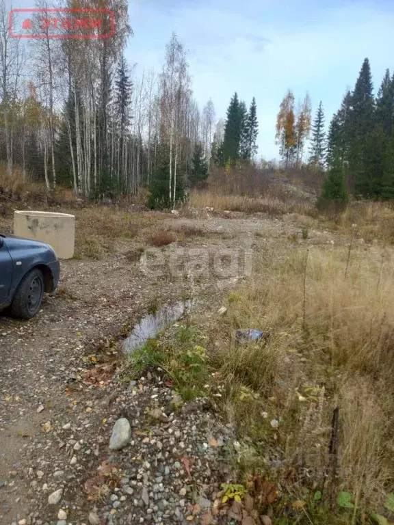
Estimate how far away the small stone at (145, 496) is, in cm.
209.4
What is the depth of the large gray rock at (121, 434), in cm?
249.6
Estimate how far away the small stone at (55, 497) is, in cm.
207.8
